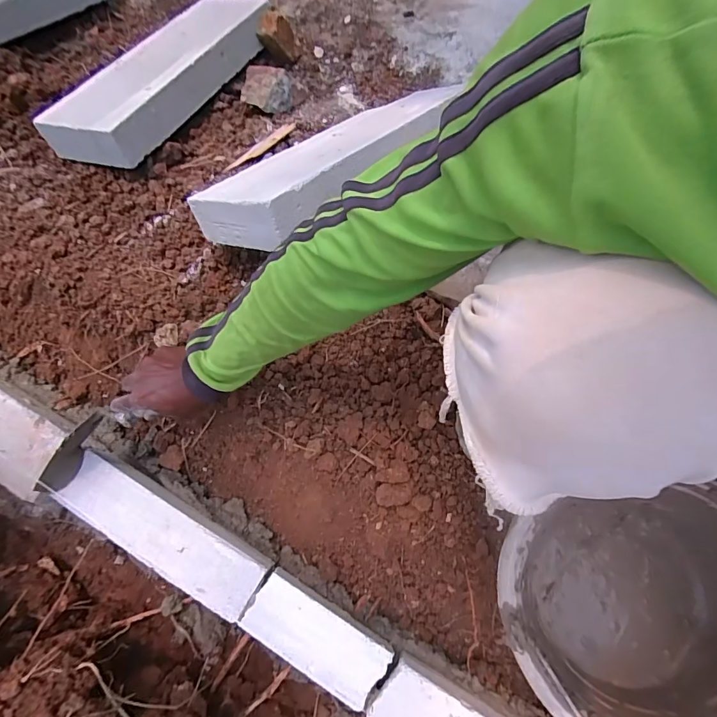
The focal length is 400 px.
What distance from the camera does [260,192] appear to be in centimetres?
54.4

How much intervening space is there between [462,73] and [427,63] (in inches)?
4.96

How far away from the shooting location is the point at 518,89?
17.0 cm

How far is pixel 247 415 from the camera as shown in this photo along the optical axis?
23.39 inches

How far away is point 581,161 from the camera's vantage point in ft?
0.484

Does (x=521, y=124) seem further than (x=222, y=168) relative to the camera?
No

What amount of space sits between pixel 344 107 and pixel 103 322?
76.7 cm

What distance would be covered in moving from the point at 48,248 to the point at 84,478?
42.3 cm

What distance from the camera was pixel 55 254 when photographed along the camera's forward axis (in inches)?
27.69

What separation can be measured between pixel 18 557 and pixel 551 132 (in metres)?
0.829

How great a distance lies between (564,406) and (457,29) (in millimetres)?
1257

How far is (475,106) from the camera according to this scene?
0.194 m

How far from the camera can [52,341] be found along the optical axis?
0.727 metres

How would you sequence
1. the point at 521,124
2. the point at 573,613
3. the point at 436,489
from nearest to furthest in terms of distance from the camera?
the point at 521,124 < the point at 573,613 < the point at 436,489

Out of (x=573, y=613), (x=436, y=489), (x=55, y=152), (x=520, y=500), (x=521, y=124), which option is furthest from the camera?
(x=55, y=152)

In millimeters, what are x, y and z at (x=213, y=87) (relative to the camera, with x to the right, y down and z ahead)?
(-340, -633, 935)

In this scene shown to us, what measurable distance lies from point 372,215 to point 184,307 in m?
0.480

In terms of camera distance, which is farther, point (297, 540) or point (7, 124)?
point (7, 124)

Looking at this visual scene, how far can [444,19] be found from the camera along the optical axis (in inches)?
41.58

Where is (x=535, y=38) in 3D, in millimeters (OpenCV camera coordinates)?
(73, -132, 164)

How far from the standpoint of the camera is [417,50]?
103.9 centimetres

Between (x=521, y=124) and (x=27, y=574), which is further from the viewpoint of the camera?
(x=27, y=574)

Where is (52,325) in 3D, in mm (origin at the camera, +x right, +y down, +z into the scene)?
(-552, -59, 720)
